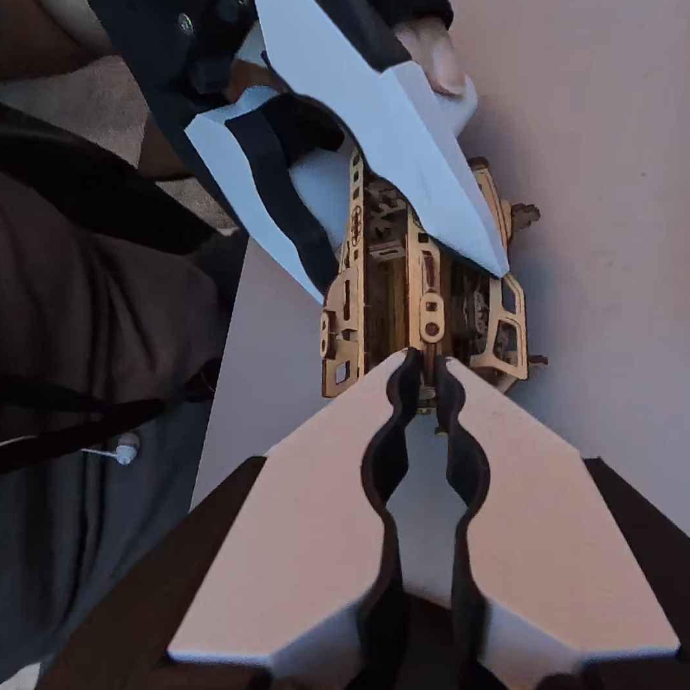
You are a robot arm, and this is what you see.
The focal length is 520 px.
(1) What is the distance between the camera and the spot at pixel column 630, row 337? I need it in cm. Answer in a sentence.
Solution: From where the picture was taken, the spot at pixel column 630, row 337 is about 18.9 cm away.
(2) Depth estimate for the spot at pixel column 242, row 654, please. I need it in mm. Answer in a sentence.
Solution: The distance from the camera to the spot at pixel column 242, row 654 is 63 mm.
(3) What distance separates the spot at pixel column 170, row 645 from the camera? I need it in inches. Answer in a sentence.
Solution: Measured from the camera, the spot at pixel column 170, row 645 is 2.6 in away.
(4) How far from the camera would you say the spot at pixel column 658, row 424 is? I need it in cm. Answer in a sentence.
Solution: The spot at pixel column 658, row 424 is at a depth of 17.4 cm.
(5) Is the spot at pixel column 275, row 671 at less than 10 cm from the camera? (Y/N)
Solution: Y.
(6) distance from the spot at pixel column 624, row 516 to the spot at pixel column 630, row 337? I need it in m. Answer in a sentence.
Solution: The spot at pixel column 630, row 337 lies at a distance from the spot at pixel column 624, row 516 of about 0.137 m.
